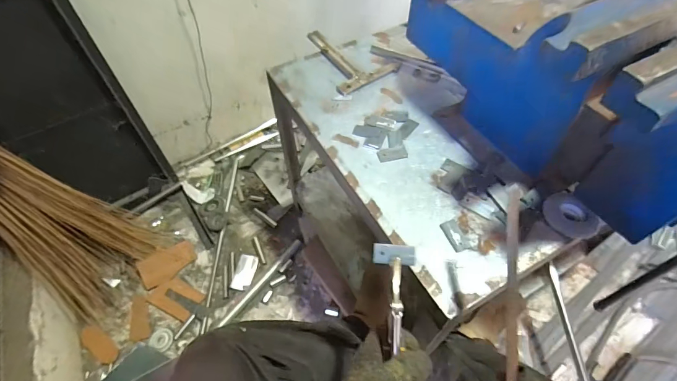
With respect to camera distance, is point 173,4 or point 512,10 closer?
point 512,10

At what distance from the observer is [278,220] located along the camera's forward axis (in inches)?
44.12

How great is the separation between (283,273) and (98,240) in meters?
0.49

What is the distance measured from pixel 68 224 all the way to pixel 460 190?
3.027 feet

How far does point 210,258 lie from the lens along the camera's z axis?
3.468ft

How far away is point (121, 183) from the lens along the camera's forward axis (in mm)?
1088

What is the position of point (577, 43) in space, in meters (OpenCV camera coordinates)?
(0.230, -0.142, 0.341)

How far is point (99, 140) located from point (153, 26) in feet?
1.13

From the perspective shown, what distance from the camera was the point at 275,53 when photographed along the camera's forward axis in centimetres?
113.8

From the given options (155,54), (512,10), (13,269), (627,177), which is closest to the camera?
(627,177)

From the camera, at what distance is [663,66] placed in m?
0.32

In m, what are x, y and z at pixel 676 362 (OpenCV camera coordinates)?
(0.816, 0.415, 0.857)

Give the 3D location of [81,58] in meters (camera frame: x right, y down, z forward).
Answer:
(-0.604, -0.310, 0.833)

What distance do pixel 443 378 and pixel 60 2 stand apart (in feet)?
3.54

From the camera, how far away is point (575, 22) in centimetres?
38.7

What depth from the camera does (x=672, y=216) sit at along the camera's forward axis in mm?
401

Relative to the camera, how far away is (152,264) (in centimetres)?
101.0

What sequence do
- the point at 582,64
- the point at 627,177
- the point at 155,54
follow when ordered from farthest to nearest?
the point at 155,54 > the point at 627,177 > the point at 582,64

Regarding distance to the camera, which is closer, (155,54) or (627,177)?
(627,177)

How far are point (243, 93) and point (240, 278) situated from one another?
614mm

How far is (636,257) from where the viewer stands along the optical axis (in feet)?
3.35

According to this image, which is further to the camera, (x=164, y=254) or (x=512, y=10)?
(x=164, y=254)

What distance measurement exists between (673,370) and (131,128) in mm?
1523
